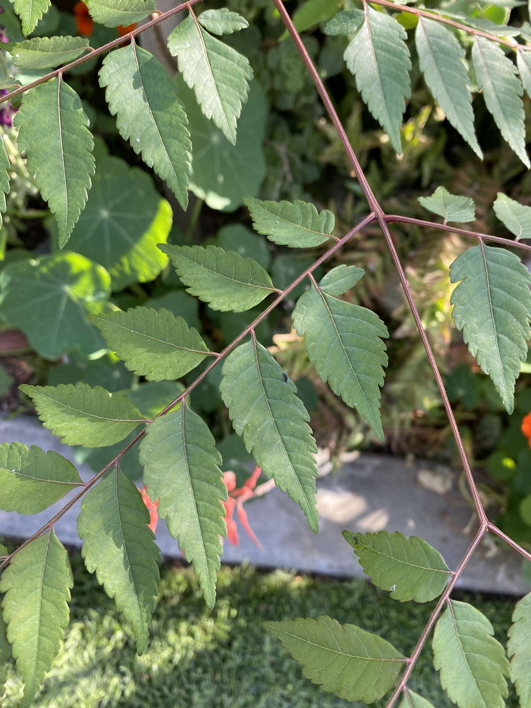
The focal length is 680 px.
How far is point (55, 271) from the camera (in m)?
0.405
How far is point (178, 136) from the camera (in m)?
0.213
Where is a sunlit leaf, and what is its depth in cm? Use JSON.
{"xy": [83, 413], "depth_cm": 21.3}
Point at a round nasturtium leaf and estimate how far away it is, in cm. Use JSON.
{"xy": [124, 224], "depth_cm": 42.5}
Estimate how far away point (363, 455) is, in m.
0.525
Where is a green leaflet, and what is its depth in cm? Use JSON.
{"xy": [188, 488], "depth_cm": 20.6}
